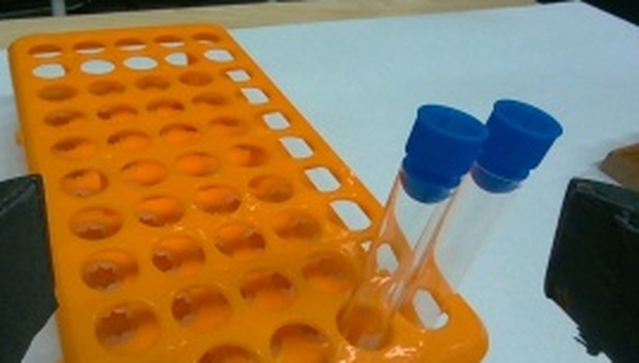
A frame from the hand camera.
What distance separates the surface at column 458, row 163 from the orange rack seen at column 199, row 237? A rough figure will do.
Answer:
9 centimetres
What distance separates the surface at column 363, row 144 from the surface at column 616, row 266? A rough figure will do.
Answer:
26 centimetres
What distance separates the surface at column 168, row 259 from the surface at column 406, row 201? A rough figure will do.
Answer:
9 centimetres
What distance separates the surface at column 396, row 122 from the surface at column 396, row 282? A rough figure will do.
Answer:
22 centimetres
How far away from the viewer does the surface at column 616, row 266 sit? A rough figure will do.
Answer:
8 centimetres
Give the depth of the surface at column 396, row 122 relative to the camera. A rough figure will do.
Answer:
36 centimetres
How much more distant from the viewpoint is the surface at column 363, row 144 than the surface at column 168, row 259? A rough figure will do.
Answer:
16 centimetres
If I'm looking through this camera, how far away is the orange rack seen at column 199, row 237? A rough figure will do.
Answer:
18 centimetres
